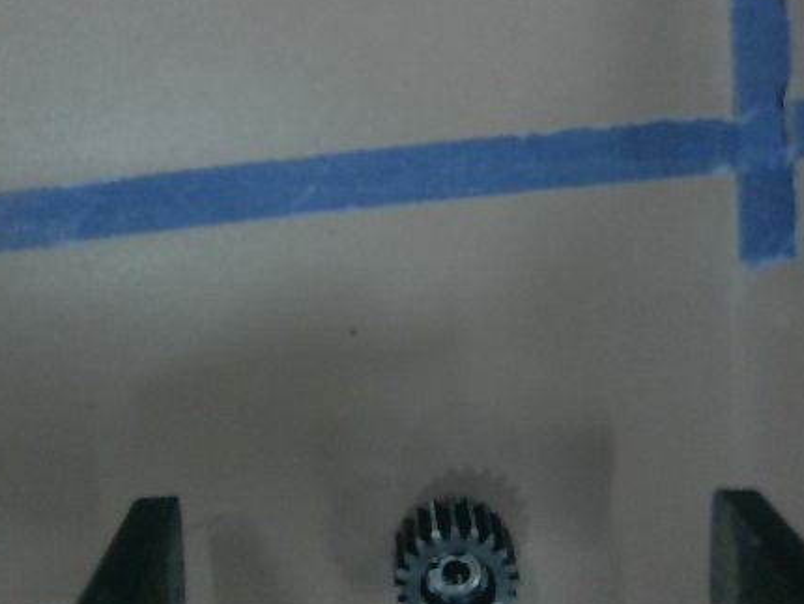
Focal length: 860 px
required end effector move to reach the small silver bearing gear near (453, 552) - right 0.0 inches, then down 0.0 inches, then back 0.5 inches
